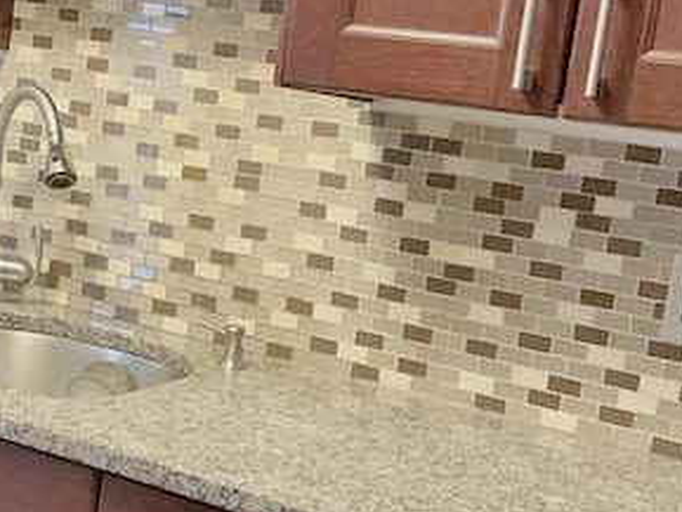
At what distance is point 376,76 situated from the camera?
5.33 feet

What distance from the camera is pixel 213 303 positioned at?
2115 millimetres

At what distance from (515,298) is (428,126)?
27 centimetres

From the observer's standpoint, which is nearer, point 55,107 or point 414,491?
point 414,491

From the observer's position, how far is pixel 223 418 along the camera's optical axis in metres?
1.67

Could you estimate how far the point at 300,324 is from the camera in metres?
2.05

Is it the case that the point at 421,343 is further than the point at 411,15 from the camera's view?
Yes

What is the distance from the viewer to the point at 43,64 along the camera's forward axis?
2.25m

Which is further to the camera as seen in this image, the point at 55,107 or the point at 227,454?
the point at 55,107

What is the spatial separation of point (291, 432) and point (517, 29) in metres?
0.54

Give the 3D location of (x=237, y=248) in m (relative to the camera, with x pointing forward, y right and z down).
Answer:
(2.09, -0.16, -0.01)

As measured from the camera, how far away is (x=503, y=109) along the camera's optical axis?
5.11 feet

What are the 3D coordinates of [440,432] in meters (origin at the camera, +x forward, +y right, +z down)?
(1.76, 0.13, 0.23)

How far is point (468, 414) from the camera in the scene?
1892 mm

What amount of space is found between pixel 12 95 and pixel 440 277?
72cm

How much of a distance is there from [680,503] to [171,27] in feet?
3.47

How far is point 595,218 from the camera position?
1.84m

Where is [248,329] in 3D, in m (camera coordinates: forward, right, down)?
(2.09, -0.14, 0.11)

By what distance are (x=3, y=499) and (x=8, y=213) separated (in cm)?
82

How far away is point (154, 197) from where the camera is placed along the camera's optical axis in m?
2.16

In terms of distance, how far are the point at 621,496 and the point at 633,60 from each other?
49 cm
